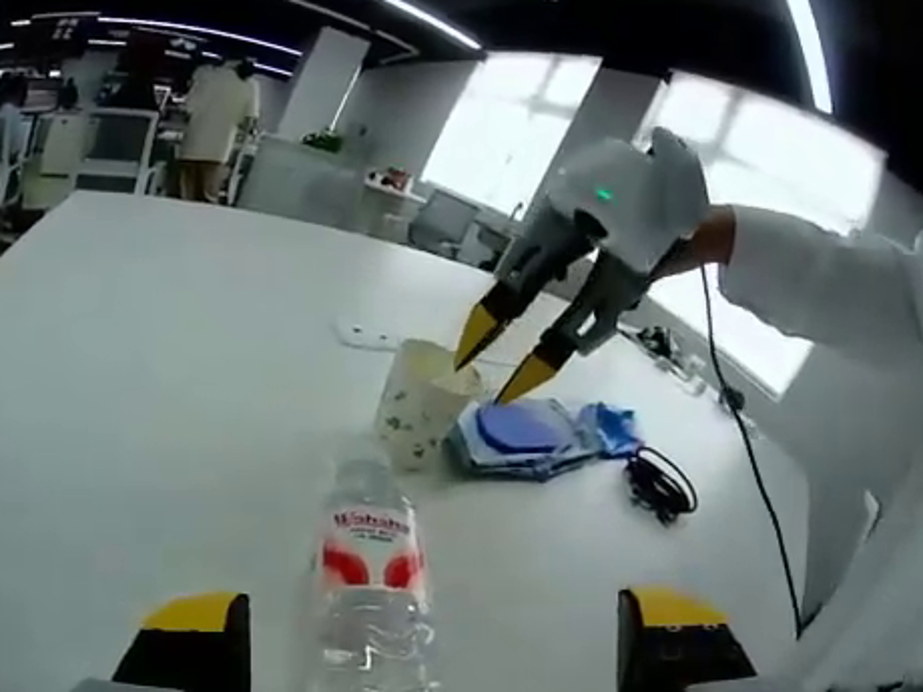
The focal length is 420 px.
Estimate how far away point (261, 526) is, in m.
0.22
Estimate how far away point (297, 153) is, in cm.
130.3
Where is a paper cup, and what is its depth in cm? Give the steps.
Position in the image: (422, 400)
Opposite edges: (386, 385), (449, 425)
Size in pixels = √((449 − 386)² + (425 − 385)²) = 75 px
Real size ≈ 5.2 cm
Distance from the camera = focal length × real size / size in pixels = 420 × 5.2 / 75 = 29.1 cm
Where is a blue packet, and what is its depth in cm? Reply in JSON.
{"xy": [526, 432], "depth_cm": 42.7}
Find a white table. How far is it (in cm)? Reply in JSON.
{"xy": [101, 378], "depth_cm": 24.4}
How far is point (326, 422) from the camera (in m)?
0.33
